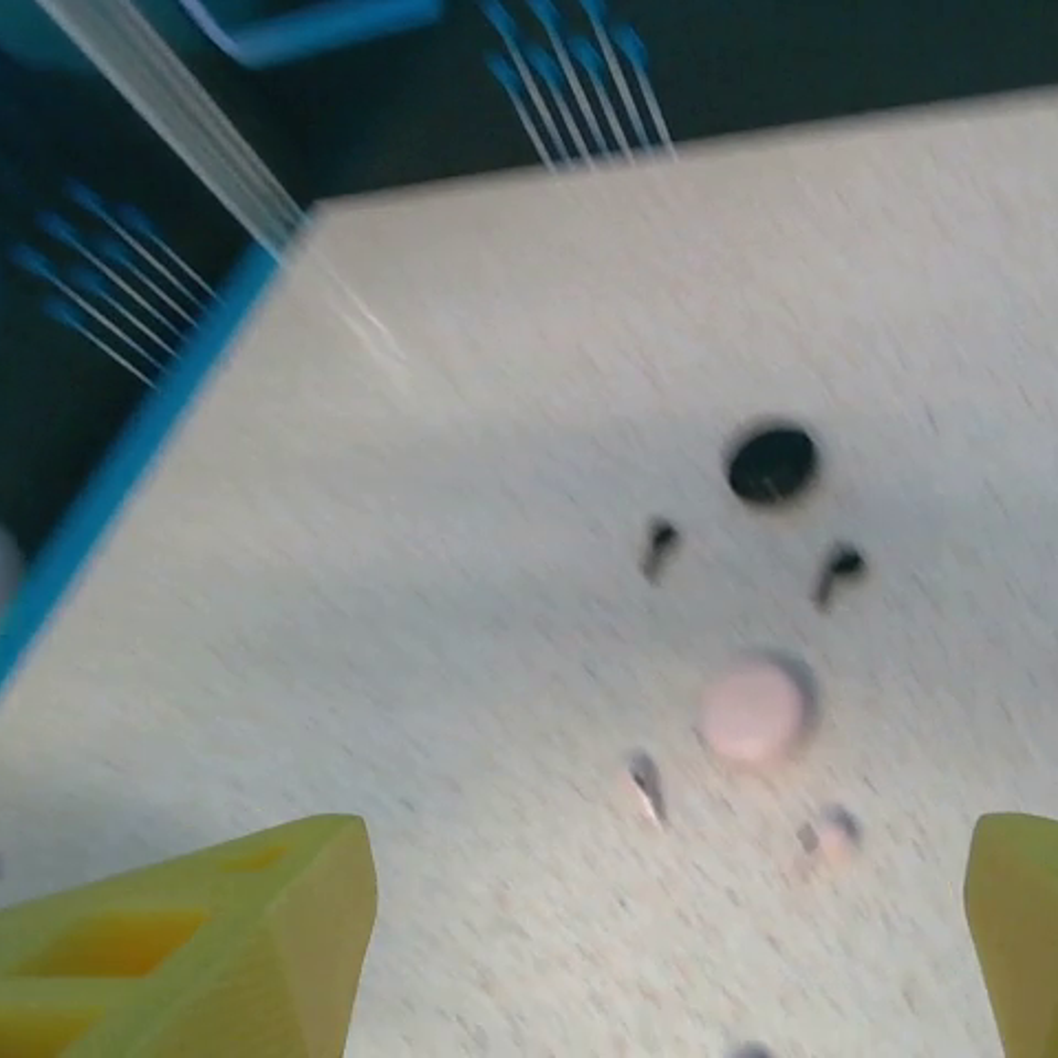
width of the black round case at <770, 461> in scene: 0.05 m
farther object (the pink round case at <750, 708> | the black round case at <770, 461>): the black round case
